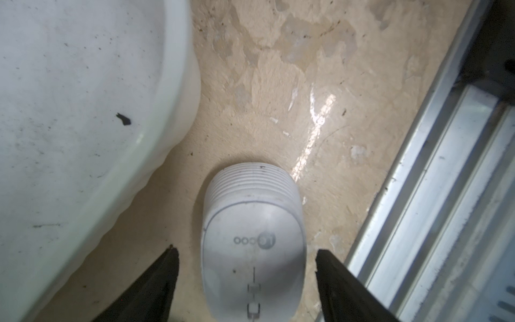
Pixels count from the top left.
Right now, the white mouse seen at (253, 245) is 19 millimetres from the gripper tips.
